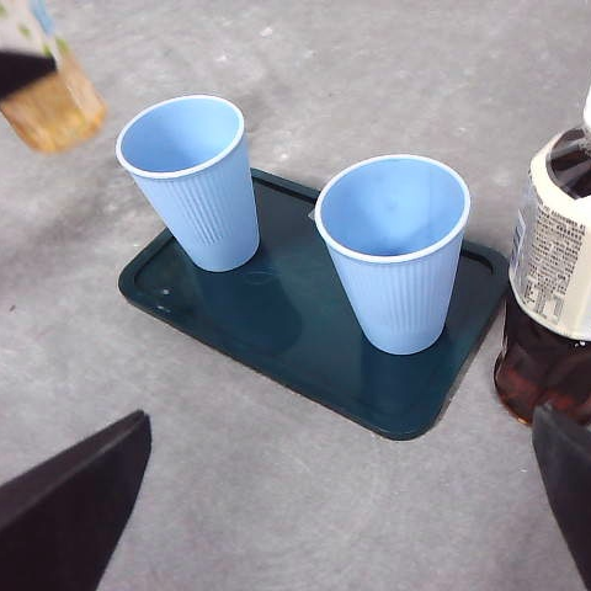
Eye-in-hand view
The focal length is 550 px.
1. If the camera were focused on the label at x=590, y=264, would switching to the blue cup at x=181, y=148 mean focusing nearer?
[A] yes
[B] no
[B]
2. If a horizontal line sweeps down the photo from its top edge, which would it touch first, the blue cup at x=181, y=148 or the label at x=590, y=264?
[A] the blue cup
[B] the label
[A]
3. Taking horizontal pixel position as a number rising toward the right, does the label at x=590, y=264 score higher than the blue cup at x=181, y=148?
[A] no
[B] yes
[B]
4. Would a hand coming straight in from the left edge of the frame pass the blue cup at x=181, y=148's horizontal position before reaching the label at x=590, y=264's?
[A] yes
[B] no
[A]
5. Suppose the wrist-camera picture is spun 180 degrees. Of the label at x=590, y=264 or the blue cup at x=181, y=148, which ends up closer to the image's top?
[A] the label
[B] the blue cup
[A]
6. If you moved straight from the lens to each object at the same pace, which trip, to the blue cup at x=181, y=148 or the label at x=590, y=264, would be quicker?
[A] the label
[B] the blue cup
[A]
